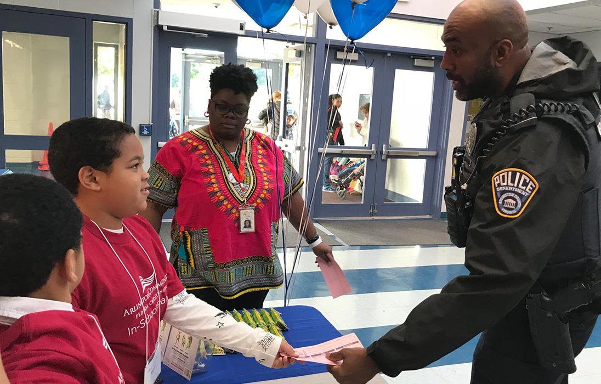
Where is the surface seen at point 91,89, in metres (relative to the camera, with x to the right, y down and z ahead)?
(-2.25, -1.10, 5.01)

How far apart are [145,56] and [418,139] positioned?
12.7 ft

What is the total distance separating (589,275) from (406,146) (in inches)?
223

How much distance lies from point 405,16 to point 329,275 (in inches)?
195

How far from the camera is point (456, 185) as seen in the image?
1372 mm

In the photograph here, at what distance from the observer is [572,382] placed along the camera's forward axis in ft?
8.74

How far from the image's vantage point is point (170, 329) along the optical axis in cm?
145

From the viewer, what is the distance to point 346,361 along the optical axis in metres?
1.31

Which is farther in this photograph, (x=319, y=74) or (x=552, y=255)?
(x=319, y=74)

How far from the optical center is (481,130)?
1244mm

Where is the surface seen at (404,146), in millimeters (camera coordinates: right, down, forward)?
(1507, -653, 6723)

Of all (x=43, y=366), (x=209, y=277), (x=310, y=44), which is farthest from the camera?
(x=310, y=44)

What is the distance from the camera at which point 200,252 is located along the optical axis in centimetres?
191

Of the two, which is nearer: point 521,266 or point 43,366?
point 43,366

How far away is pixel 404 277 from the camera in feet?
14.5

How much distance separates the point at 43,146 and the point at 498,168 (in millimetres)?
5015

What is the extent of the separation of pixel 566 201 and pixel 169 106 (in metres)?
4.90

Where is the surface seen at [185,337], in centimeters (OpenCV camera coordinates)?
(-35, 44, 141)

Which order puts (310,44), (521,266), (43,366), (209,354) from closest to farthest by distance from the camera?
(43,366), (521,266), (209,354), (310,44)

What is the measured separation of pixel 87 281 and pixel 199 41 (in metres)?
4.75

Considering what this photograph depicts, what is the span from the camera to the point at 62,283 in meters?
0.80

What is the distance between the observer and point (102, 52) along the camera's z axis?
16.4ft

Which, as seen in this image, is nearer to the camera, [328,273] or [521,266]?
[521,266]
